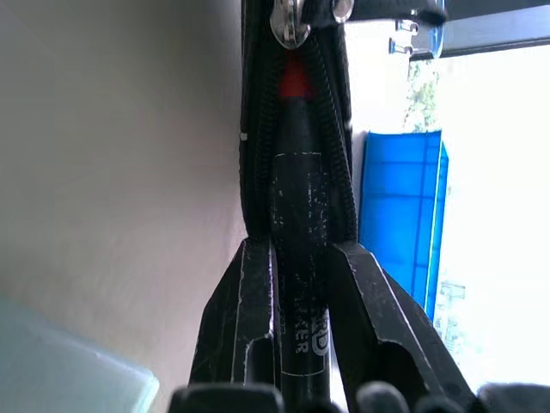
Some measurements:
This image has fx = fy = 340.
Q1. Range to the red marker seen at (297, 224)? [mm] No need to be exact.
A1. 87

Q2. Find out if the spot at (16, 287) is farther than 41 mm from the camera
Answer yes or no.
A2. Yes

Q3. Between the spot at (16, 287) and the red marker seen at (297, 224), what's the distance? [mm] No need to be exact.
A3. 79

